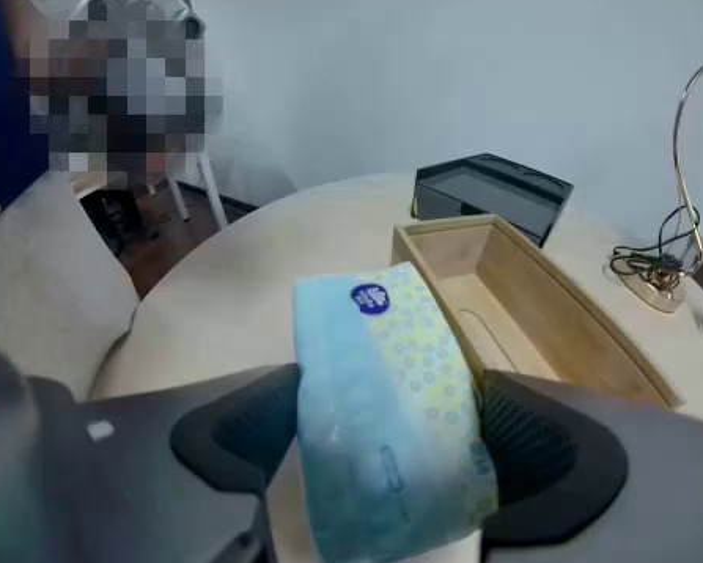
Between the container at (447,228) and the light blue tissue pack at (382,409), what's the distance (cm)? 18.2 cm.
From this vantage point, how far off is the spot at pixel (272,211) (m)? 0.400 m.
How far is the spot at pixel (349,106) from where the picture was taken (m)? 0.958 m.
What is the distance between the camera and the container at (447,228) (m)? 0.213 m.
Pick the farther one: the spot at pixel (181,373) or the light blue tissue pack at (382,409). The spot at pixel (181,373).
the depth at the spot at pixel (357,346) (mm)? 100 mm.
